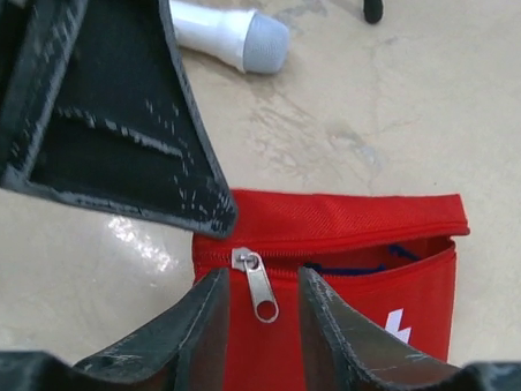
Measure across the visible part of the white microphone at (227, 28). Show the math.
True size ≈ 3.9 cm
Endpoints: (224, 61), (230, 11)
Apparent size = √((230 - 224)² + (61 - 11)²) = 50 px
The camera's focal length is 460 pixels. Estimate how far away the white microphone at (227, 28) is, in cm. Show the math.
Depth = focal length × true size / apparent size = 460 × 3.9 / 50 = 35.9 cm
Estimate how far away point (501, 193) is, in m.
0.367
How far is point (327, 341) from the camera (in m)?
0.085
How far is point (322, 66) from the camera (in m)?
0.406
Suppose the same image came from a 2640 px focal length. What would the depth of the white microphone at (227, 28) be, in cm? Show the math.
Depth = focal length × true size / apparent size = 2640 × 3.9 / 50 = 205.9 cm
